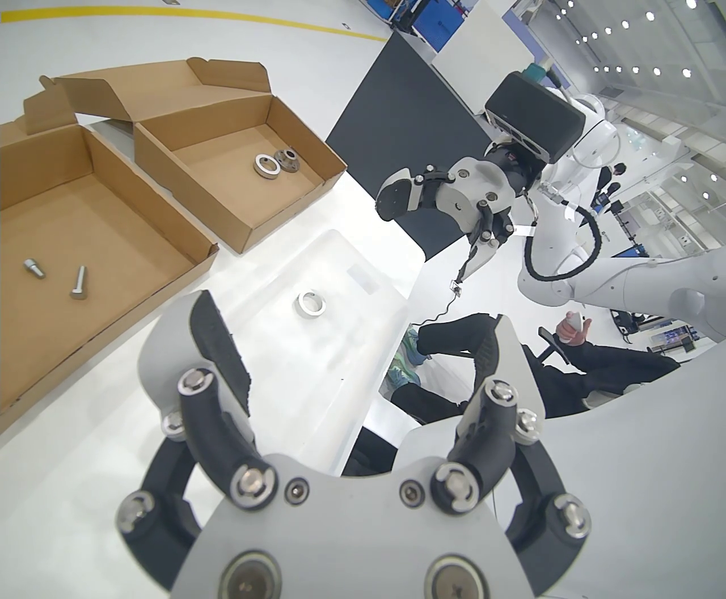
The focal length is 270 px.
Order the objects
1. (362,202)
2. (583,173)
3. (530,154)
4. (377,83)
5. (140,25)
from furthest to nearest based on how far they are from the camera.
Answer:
(140,25)
(377,83)
(362,202)
(583,173)
(530,154)

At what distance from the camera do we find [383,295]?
1.543 feet

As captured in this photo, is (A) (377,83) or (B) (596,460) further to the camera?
(A) (377,83)

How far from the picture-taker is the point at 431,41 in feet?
16.74

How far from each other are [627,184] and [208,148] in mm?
7362

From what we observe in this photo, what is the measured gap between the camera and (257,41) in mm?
2066

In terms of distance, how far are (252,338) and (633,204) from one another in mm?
7442

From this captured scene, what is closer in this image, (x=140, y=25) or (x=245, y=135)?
(x=245, y=135)

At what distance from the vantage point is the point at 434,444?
0.44 meters

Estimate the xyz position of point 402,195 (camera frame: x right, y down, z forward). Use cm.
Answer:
(5.2, -11.6, 29.0)

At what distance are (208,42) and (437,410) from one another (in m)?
2.63

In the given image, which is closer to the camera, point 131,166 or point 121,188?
point 131,166

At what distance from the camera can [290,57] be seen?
2.29 metres

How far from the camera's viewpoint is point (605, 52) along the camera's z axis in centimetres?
455.5

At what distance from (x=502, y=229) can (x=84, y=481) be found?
1.553ft

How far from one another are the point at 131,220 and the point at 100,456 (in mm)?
288

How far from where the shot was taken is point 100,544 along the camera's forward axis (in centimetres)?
21.8

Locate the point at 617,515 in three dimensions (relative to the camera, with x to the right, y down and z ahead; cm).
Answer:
(24.8, 19.9, 22.4)

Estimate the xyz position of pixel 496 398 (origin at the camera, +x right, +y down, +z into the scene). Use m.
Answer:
(0.045, 0.030, 0.084)

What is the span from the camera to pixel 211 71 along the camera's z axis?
1.882ft

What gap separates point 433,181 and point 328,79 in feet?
10.10

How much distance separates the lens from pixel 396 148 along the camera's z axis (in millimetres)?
1087

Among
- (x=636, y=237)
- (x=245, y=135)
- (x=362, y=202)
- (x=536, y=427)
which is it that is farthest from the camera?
(x=636, y=237)
